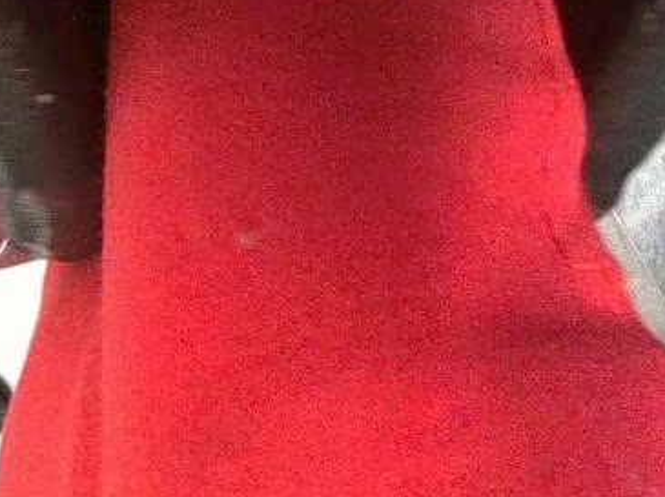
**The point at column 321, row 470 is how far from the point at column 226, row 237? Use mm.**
Just about 20 mm.

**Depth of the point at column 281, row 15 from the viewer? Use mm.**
It's about 65 mm away.

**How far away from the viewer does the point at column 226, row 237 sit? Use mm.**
Close to 61 mm.

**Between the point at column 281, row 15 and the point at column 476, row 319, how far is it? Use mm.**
Best guess: 31 mm.

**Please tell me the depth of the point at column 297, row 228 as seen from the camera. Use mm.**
About 62 mm from the camera.

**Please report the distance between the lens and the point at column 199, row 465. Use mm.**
Approximately 61 mm.

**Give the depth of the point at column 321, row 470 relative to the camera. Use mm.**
Roughly 61 mm.

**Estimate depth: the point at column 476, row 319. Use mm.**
The depth is 63 mm.

